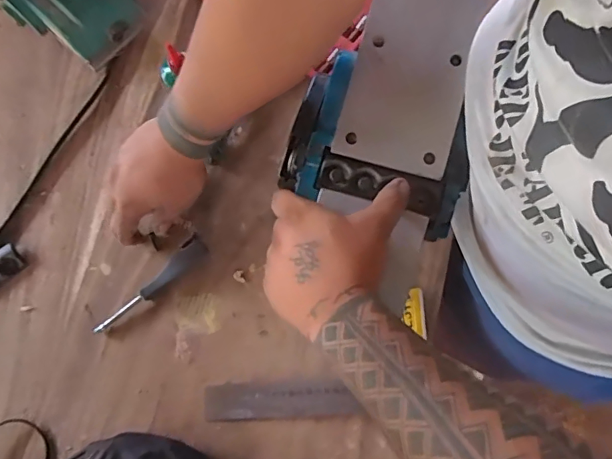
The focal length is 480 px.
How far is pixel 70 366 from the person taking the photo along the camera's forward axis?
21.75 inches

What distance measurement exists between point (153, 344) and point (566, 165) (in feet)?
1.51

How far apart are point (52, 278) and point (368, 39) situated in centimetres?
44.0

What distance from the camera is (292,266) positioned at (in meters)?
0.37

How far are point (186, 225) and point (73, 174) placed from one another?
0.500 ft

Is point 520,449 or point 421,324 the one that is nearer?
point 520,449

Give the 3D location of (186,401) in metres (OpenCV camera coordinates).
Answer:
(-0.131, 0.190, 0.536)

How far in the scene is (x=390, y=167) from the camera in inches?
16.32

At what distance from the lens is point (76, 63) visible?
24.32 inches

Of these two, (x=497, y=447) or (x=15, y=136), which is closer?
(x=497, y=447)

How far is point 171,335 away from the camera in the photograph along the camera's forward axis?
0.55 metres

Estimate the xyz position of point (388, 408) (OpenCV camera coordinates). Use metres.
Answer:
(0.053, 0.113, 0.303)

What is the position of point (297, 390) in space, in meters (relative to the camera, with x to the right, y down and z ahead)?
(-0.009, 0.177, 0.529)

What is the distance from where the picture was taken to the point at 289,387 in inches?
20.95

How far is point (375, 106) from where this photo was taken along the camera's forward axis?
1.374ft

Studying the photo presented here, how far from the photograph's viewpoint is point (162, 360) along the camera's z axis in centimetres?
54.6

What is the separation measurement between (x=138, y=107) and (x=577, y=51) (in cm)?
51.4

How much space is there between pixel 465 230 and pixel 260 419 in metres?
0.30

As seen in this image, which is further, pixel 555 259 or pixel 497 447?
pixel 555 259

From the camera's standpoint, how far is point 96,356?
1.813ft

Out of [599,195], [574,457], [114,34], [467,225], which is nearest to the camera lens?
[599,195]

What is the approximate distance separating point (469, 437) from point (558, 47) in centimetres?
22.3

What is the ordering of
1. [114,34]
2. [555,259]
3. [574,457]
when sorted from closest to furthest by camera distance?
[574,457] < [555,259] < [114,34]
